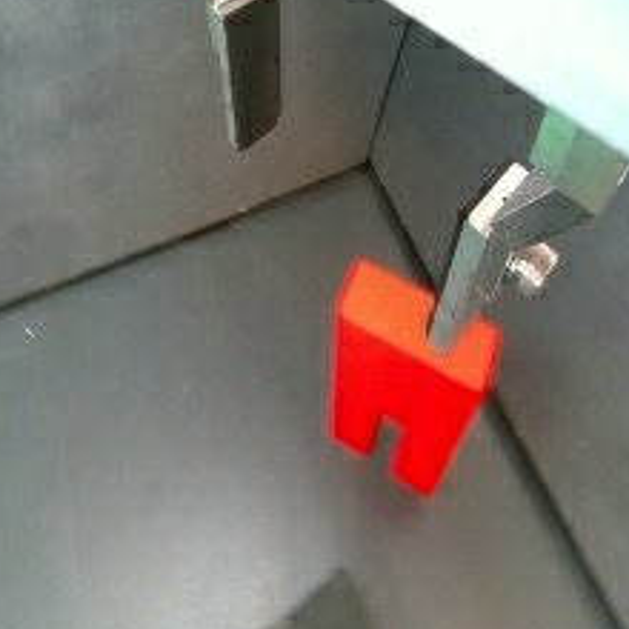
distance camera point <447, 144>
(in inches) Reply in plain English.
Point <447, 144> is at a depth of 12.2 inches.
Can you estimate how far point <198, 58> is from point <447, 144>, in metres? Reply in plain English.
The distance of point <447, 144> from point <198, 58> is about 0.179 metres.
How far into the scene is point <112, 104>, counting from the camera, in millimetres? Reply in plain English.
Along the camera's viewing axis, point <112, 104> is 299 millimetres out.
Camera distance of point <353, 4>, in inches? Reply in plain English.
From where the picture was taken, point <353, 4> is about 13.0 inches away.
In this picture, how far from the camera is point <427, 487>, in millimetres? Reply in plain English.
The camera is separated from point <427, 487> by 247 millimetres.
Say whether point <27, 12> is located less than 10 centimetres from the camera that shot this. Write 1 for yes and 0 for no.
0
